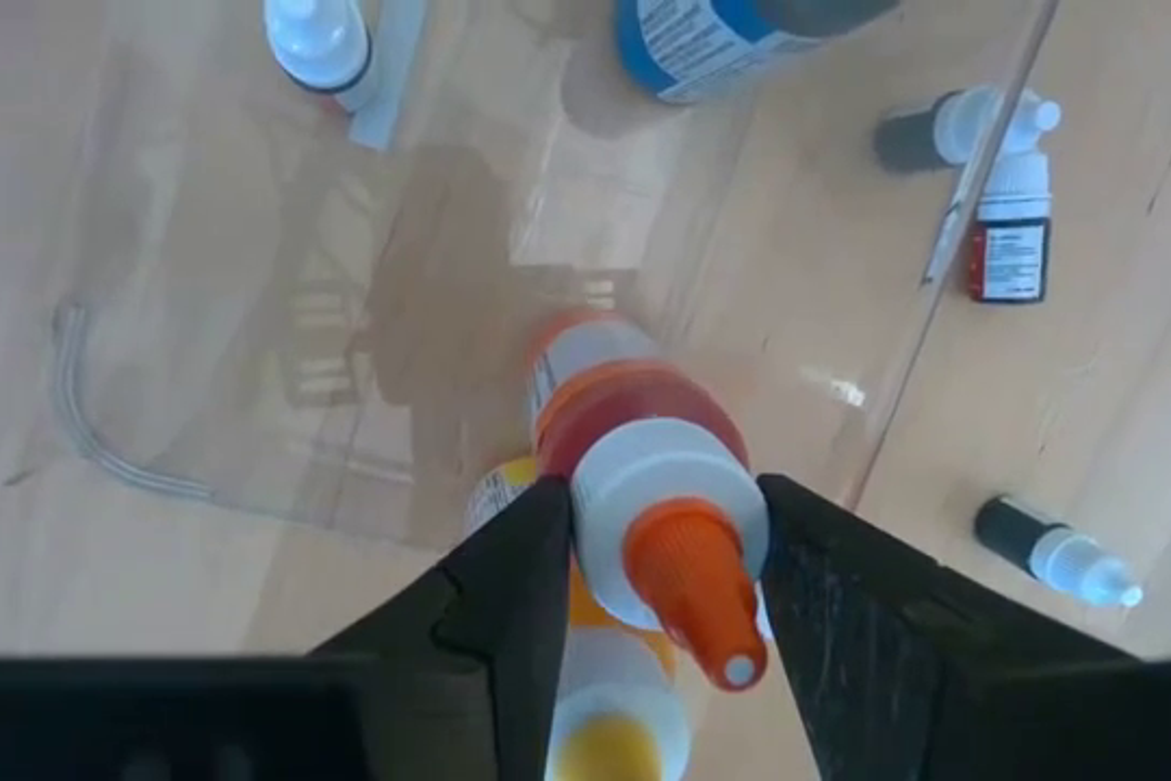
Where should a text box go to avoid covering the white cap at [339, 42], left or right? right
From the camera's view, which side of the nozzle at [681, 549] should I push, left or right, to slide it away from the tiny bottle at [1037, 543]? right
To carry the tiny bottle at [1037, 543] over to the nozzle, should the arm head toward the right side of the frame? no
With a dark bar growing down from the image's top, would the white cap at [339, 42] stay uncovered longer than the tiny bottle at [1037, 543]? no
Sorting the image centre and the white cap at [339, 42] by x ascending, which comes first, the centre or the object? the object
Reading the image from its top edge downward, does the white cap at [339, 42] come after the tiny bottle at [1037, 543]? no
